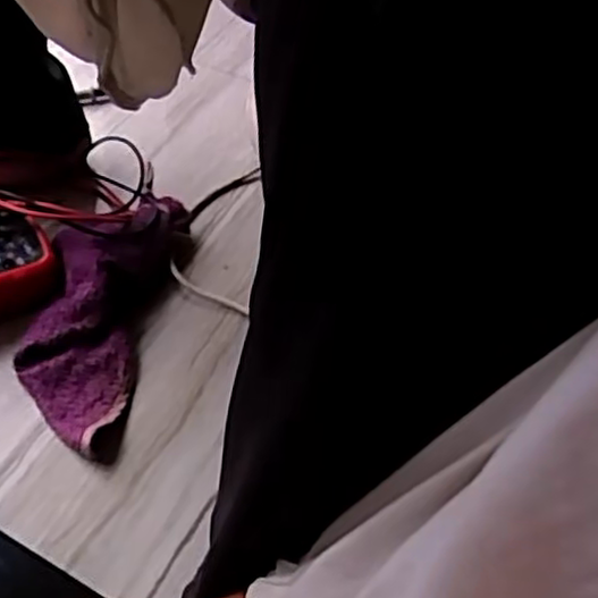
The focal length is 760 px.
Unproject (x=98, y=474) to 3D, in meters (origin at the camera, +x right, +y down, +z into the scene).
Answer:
(-0.129, 0.112, 0.490)

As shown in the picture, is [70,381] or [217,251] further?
[217,251]

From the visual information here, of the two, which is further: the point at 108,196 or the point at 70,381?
the point at 108,196

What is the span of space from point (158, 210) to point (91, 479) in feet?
0.714

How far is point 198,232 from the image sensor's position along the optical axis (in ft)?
2.102

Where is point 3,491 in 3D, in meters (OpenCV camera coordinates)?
(-0.187, 0.121, 0.480)

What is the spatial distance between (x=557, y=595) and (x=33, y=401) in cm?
42.7

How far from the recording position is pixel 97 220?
1.925ft

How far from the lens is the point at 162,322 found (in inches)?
22.46

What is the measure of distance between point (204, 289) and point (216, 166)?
0.503 ft

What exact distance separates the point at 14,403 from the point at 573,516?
1.456ft

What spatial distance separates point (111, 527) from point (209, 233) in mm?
259

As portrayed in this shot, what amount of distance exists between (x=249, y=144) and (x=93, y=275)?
0.235m

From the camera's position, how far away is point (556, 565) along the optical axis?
0.501 ft

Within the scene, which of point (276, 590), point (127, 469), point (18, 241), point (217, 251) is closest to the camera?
point (276, 590)

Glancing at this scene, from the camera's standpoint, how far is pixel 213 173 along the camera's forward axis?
2.278 feet

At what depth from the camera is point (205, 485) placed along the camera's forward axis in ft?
1.614

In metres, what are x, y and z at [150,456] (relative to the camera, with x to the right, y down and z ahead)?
(-0.099, 0.102, 0.505)

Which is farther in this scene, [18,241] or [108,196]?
[108,196]

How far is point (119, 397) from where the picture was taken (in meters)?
0.523

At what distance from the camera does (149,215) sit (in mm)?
596

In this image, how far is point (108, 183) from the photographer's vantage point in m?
0.653

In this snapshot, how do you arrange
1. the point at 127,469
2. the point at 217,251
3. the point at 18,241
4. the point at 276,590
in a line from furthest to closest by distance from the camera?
the point at 217,251
the point at 18,241
the point at 127,469
the point at 276,590
